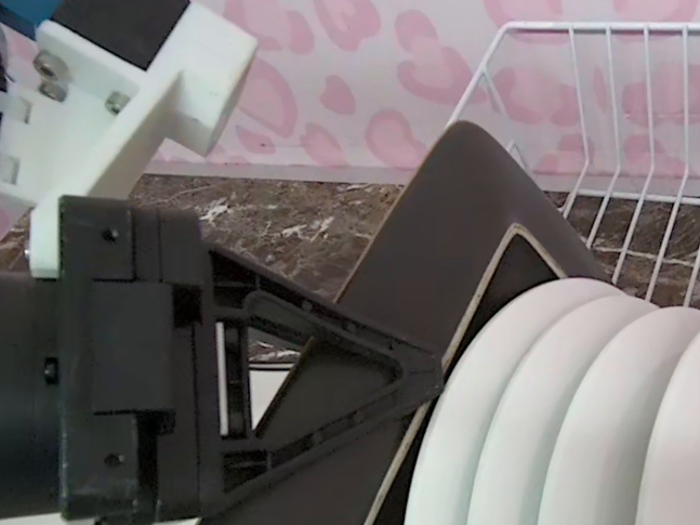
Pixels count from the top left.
I need to know: is the surface at (305, 368) over 40 cm from the camera?
no
For this photo, is the surface at (639, 20) or the surface at (582, 468) closer to the camera?
the surface at (582, 468)
Say how far the surface at (38, 345) is from the surface at (639, 20). Measure in cm.
roughly 41.7 cm
Give me the depth of the surface at (38, 345). Measure in cm.
roughly 19.1 cm
Say which is nearer to the lens: the surface at (484, 436) or the surface at (679, 500).
the surface at (679, 500)
Can you tell how far the surface at (372, 524) is from the camera? Measure in cm.
roughly 21.5 cm
Could you work out the distance between the surface at (484, 436) and the surface at (372, 524)? Measure in cm.
roughly 4.1 cm
